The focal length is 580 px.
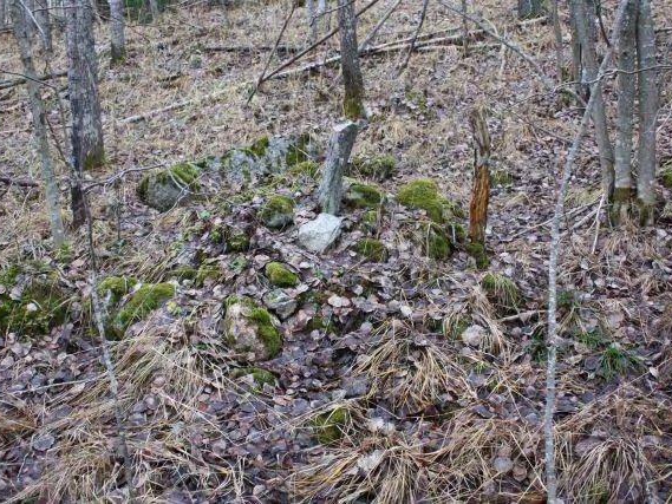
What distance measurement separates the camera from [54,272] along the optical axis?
15.4 ft

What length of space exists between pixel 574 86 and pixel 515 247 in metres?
3.62

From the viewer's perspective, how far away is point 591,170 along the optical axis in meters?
6.47

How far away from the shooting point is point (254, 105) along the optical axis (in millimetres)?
9202

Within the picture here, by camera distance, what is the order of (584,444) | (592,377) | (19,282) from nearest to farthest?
(584,444), (592,377), (19,282)

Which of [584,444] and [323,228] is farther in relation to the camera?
[323,228]

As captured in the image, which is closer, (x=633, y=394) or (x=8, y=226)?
(x=633, y=394)

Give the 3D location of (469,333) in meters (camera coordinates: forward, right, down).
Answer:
(3.97, 0.91, 0.55)

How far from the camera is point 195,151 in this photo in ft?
26.8

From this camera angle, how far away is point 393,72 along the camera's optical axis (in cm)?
962

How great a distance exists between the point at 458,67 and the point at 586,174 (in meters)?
3.92

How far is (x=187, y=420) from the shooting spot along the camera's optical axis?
348cm

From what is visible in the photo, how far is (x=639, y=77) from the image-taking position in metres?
4.96

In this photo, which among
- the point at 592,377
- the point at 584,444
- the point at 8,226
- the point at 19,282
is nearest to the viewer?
the point at 584,444

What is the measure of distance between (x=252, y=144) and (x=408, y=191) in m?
2.77

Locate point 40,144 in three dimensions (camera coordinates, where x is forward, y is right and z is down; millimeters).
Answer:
(5320, -2722, -991)

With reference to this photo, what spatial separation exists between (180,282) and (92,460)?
171cm

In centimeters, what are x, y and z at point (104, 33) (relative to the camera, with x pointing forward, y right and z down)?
(1409, -564, -533)

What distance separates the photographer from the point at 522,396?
11.6ft

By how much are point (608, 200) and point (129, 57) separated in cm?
1031

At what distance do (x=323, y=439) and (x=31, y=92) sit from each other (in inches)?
156

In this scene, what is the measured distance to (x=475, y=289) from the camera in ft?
13.8

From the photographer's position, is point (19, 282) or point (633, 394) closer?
point (633, 394)
